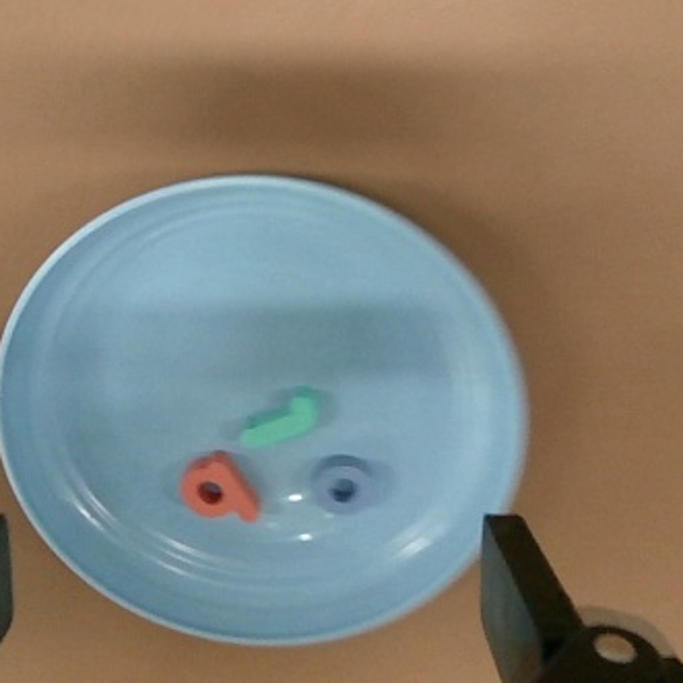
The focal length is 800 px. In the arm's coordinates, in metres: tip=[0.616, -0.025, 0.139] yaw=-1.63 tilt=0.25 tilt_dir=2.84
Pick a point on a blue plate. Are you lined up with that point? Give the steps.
Blue plate: pixel (263, 401)
Going straight down, the gripper lands at: (294, 272)
Gap right in the image ≈ -0.013 m
Gap up in the image ≈ -0.055 m
Image right, in the arm's axes = (cos(yaw), sin(yaw)) = (cos(-1.63), sin(-1.63)) = (-0.059, -0.998)
Image up, in the arm's axes = (-sin(yaw), cos(yaw)) = (0.998, -0.059)
Move = gap right × image right + gap up × image up = -0.013 × (-0.059, -0.998) + (-0.055) × (0.998, -0.059) = (-0.054, 0.016) m
Goal = tip + move = (0.616, -0.025) + (-0.054, 0.016) = (0.562, -0.009) m
Distance to move = √((-0.054)² + 0.016²) = 0.056 m
Lined up (within 0.02 m)? 0.056 ≥ 0.02, so no
